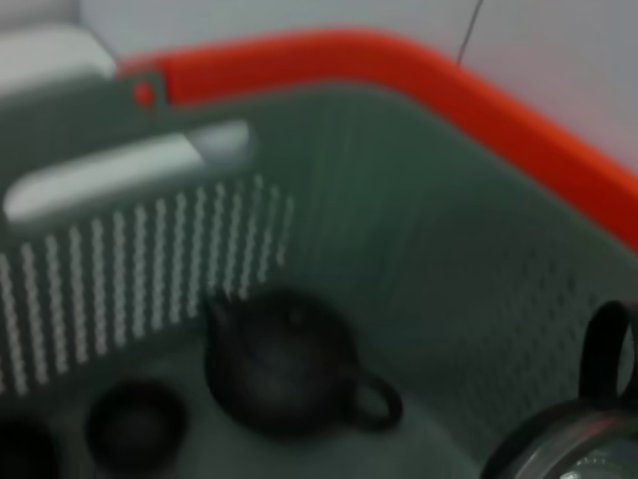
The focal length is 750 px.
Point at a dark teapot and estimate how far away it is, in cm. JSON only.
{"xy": [284, 373], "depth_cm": 35.2}
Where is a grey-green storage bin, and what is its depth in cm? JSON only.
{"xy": [377, 182], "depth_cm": 37.3}
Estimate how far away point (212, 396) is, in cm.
37.6
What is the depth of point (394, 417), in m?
0.384
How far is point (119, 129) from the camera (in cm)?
28.7
